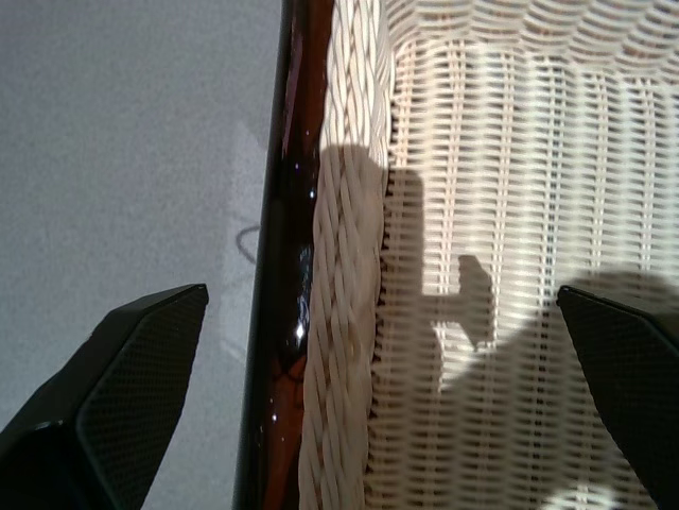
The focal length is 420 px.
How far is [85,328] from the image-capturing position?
511mm

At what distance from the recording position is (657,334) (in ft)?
0.25

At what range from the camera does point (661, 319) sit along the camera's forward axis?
7.8 centimetres

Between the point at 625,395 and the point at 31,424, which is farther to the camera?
the point at 625,395

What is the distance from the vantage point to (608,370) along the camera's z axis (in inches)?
3.55

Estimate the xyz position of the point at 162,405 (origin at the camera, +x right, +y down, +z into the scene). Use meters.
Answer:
(-0.037, 0.031, 0.087)

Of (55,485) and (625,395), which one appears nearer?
(55,485)

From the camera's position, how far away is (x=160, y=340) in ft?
0.28

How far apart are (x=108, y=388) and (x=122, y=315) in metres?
0.02

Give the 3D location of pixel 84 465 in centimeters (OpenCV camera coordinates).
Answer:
(-3.9, 3.2, 6.3)

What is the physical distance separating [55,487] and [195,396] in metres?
0.48

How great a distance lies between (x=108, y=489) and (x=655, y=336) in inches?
3.91

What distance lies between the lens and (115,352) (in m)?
0.07

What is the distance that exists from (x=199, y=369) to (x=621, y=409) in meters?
0.49

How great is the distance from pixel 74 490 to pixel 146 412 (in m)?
0.02

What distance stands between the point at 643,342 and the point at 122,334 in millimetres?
98

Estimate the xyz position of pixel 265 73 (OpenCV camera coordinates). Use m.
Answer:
(-0.089, -0.233, 0.518)

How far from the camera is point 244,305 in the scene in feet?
1.67

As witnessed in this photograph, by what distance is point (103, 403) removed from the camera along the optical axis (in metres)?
0.07

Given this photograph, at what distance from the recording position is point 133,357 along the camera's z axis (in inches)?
2.99
